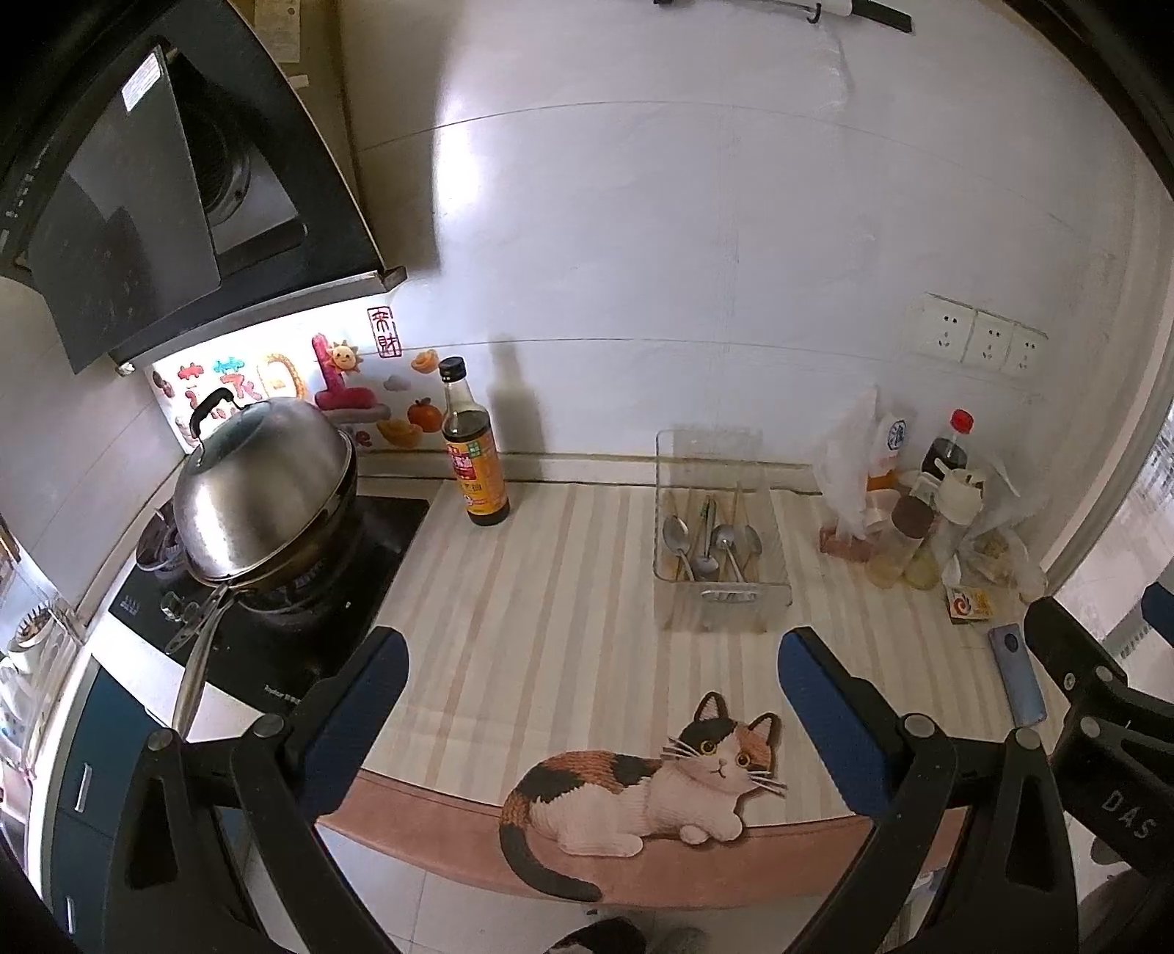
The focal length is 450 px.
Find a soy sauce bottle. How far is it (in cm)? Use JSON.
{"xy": [472, 456], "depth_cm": 56.3}
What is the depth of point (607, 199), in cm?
42.4
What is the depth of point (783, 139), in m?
0.34
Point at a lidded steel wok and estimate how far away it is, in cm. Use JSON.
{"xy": [260, 489], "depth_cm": 42.0}
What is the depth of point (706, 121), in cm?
34.3
